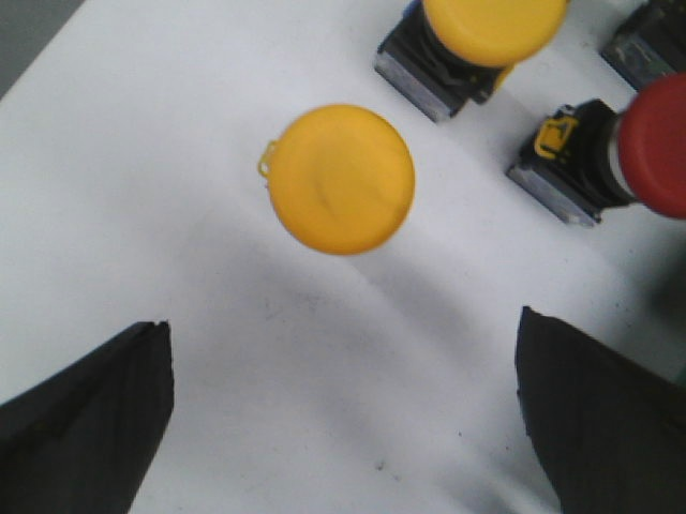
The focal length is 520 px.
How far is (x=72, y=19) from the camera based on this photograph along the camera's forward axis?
197 mm

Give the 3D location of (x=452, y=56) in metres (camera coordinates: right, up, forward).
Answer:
(0.031, 0.051, 0.152)

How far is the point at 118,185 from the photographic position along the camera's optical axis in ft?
0.66

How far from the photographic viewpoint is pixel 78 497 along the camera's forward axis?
7.5cm

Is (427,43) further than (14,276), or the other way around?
(14,276)

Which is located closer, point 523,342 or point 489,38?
point 523,342

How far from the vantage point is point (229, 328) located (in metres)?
0.20

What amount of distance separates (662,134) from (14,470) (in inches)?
6.09

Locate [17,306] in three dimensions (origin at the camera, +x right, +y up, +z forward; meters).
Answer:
(-0.121, -0.027, 0.197)

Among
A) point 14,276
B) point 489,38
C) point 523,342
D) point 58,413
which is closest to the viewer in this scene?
point 58,413

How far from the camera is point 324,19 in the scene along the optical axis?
205mm

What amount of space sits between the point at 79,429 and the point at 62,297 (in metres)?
0.14

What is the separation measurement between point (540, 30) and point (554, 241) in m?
0.10

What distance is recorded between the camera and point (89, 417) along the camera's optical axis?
3.05 inches

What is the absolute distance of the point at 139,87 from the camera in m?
0.20

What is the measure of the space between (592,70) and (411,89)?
0.08 m

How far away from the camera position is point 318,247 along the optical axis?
13.5 centimetres

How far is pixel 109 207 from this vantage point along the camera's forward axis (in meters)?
0.20

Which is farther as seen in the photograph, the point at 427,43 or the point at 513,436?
the point at 513,436

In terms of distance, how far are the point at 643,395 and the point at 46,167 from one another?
20.1cm

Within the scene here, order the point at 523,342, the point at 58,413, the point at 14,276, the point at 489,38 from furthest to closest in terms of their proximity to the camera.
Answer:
1. the point at 14,276
2. the point at 489,38
3. the point at 523,342
4. the point at 58,413

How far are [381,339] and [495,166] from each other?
0.274ft

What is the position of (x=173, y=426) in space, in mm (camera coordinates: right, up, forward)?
(-66, -74, 203)
